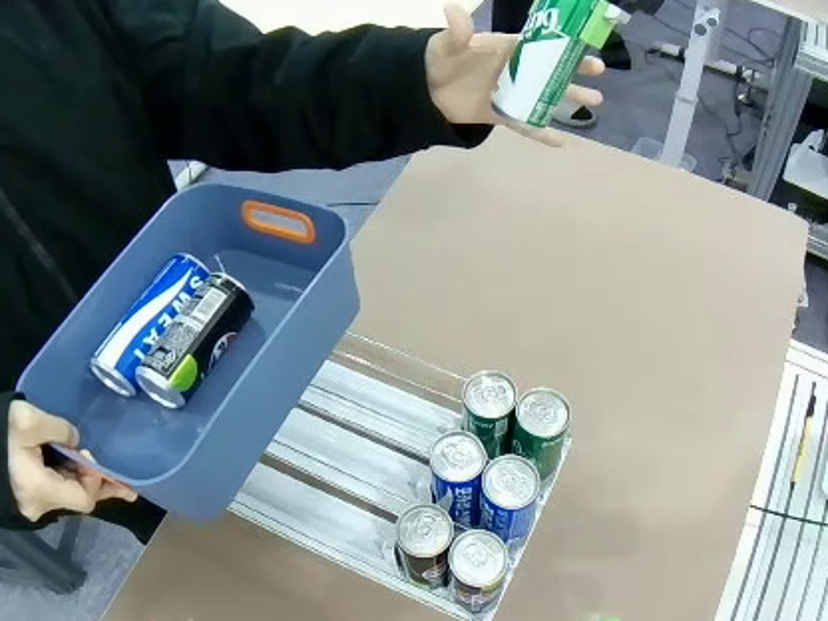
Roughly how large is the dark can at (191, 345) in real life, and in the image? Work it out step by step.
Real size ≈ 12.7 cm
Edge pixels: (153, 396), (240, 283)
Size in the image = sqrt((240 - 153)^2 + (396 - 283)^2) = 143 px
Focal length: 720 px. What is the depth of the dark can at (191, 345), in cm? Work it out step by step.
Depth = focal length * real size / size in the image = 720 * 12.7 / 143 = 63.9 cm
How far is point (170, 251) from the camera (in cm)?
65.9
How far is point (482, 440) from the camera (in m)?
0.687
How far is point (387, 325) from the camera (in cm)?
88.8
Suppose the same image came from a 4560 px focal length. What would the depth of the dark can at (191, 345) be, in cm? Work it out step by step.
Depth = focal length * real size / size in the image = 4560 * 12.7 / 143 = 405.0 cm
